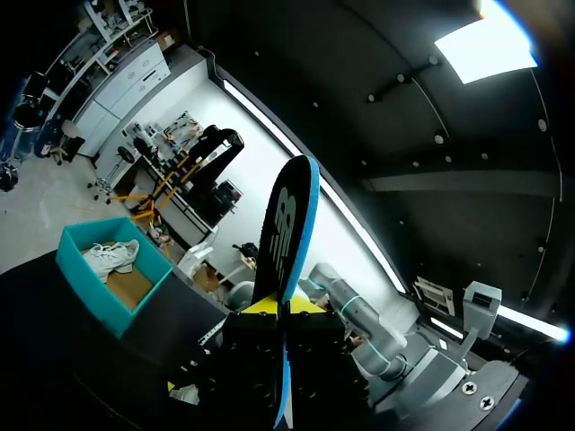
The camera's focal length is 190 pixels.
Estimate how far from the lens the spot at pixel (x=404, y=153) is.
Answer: 2.10 m
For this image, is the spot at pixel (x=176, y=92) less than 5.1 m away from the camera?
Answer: Yep
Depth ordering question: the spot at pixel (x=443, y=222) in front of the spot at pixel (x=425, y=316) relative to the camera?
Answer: Yep
